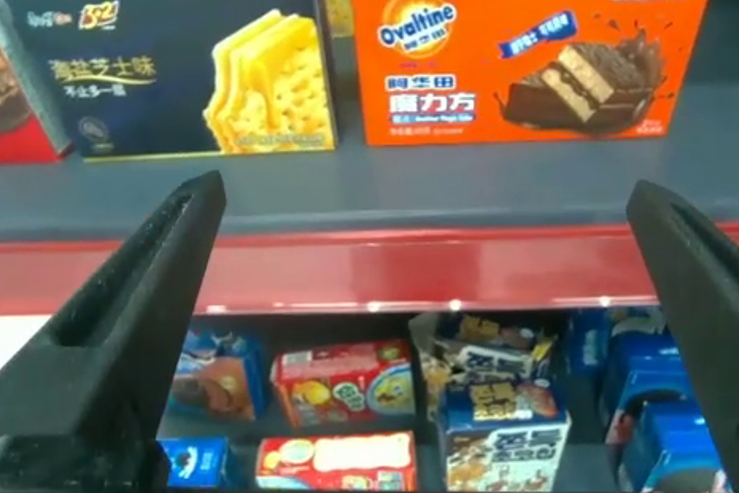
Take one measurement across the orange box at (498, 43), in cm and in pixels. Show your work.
Physical span ≈ 17.5 cm
Opposite edges: (356, 50), (696, 34)
Span in the image = √((696 − 356)² + (50 − 34)²) = 340 px
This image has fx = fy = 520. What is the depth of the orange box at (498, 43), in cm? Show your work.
Depth = focal length × physical span ÷ span in the image = 520 × 17.5 ÷ 340 = 26.8 cm
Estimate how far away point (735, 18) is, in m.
0.440
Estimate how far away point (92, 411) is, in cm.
7.0
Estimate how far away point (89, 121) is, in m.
0.310
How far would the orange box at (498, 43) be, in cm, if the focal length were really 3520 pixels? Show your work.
Depth = focal length × physical span ÷ span in the image = 3520 × 17.5 ÷ 340 = 181.2 cm
